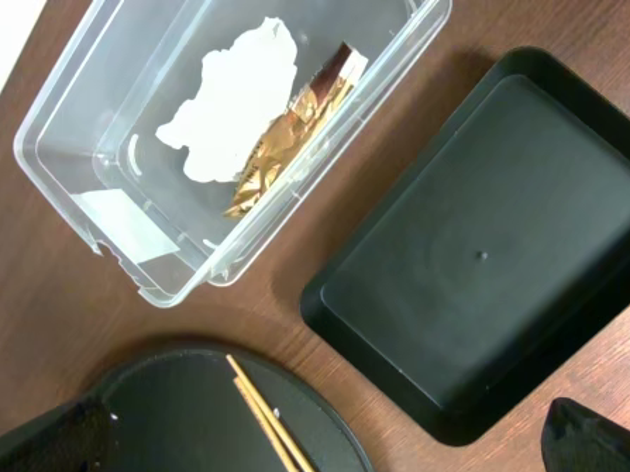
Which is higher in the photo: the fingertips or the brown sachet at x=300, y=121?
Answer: the brown sachet at x=300, y=121
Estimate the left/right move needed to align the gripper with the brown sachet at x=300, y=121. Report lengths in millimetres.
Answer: left 20
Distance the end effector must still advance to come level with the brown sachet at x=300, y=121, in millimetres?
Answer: 310
